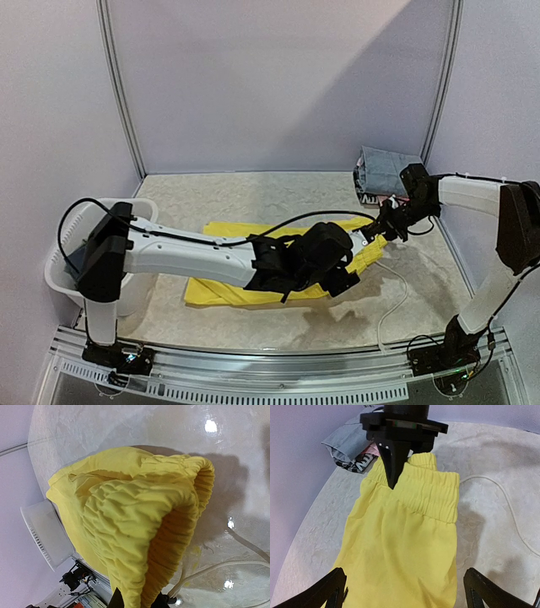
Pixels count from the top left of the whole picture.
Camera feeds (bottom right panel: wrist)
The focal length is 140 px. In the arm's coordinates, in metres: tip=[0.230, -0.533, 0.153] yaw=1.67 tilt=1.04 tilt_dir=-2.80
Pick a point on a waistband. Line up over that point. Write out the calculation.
Waistband: pixel (426, 494)
Where the gripper would land: (439, 580)
Error right in the picture ≈ 0.016 m (measured in the arm's xy plane; from this camera angle, the point appears left of the landing spot)
Error up in the picture ≈ 0.081 m
Picture right, in the arm's axes = (cos(yaw), sin(yaw)) = (cos(1.67), sin(1.67)) = (-0.099, 0.995)
Picture up, in the arm's axes = (-sin(yaw), cos(yaw)) = (-0.995, -0.099)
Move = error right × picture right + error up × picture up = 0.016 × (-0.099, 0.995) + 0.081 × (-0.995, -0.099) = (-0.082, 0.008) m
New position = tip + move = (0.230, -0.533) + (-0.082, 0.008) = (0.148, -0.525) m
Distance to move = √((-0.082)² + 0.008²) = 0.082 m
Lined up before moving (within 0.02 m)? 0.082 ≥ 0.02, so no
